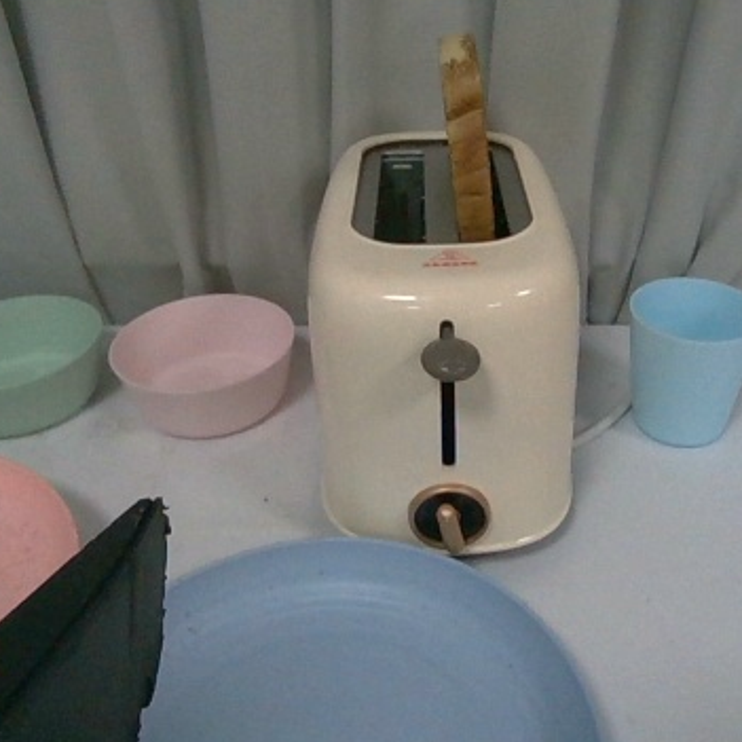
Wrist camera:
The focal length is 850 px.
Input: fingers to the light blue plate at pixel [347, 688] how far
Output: 30.3 cm
